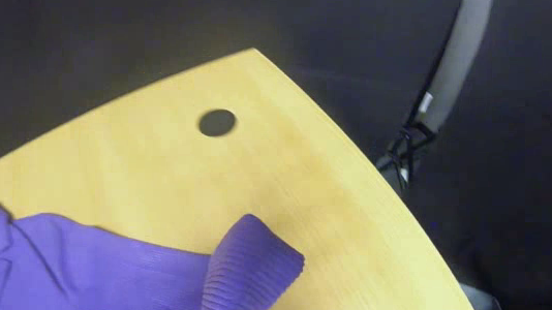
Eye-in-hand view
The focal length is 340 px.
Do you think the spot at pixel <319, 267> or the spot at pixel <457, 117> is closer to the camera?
The spot at pixel <319, 267>
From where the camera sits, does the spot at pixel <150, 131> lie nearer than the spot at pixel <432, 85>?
Yes
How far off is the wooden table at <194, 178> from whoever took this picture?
0.402 m
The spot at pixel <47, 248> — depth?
0.317 m
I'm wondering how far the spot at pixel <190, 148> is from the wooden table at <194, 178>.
0.055 m
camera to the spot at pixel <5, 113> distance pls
0.346 m
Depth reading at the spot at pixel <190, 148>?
0.433 m
